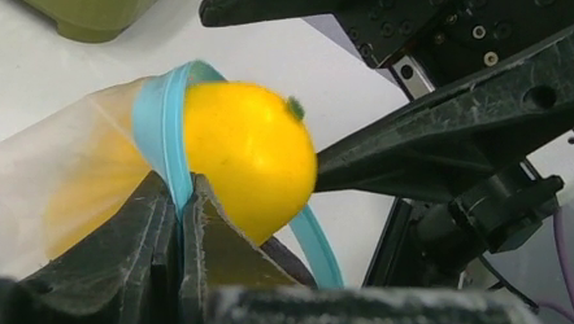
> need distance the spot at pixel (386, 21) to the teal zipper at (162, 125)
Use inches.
5 inches
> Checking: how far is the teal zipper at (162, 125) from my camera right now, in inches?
6 inches
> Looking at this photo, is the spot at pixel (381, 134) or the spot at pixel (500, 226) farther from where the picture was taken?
the spot at pixel (500, 226)
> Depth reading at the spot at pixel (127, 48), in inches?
23 inches
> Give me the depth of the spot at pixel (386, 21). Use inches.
10 inches
